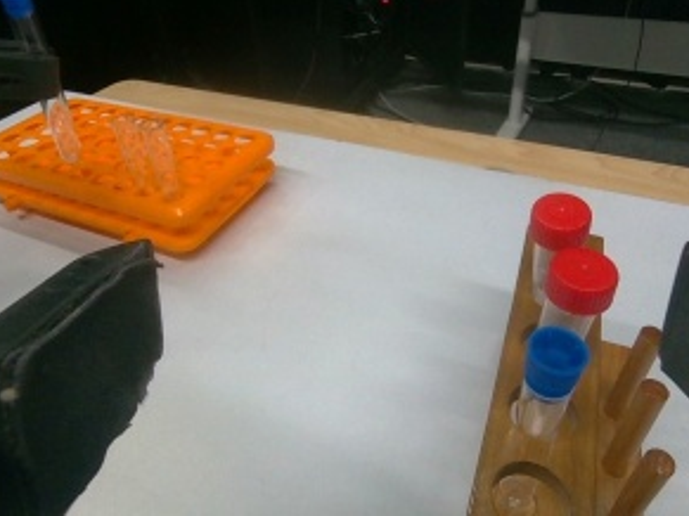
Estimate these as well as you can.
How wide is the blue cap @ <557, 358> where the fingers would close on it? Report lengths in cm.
approx. 1.6 cm
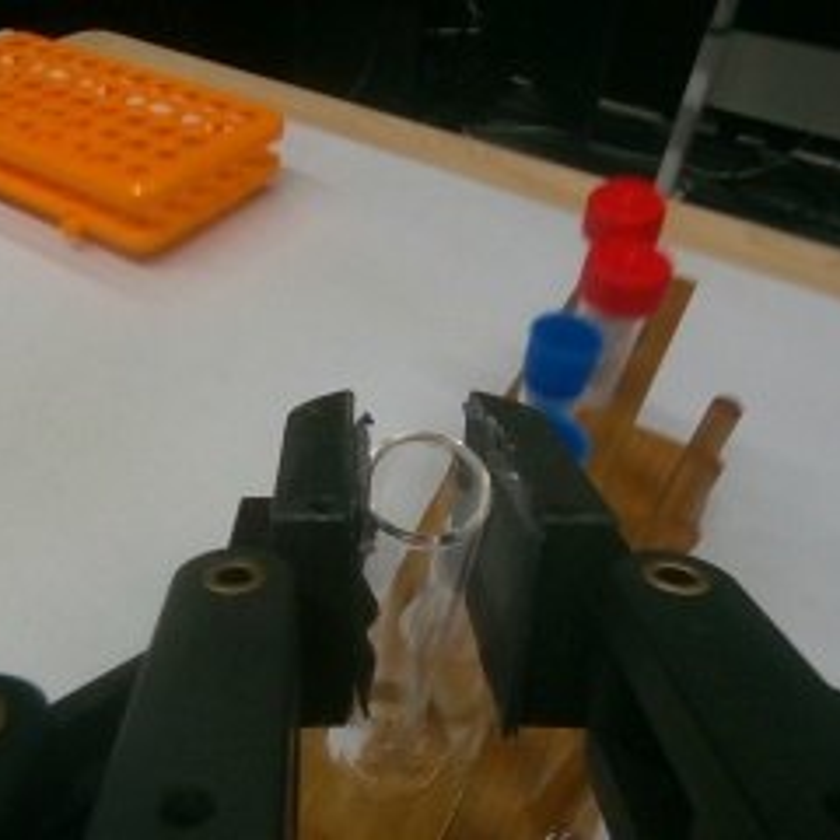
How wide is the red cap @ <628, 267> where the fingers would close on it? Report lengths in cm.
approx. 2.0 cm
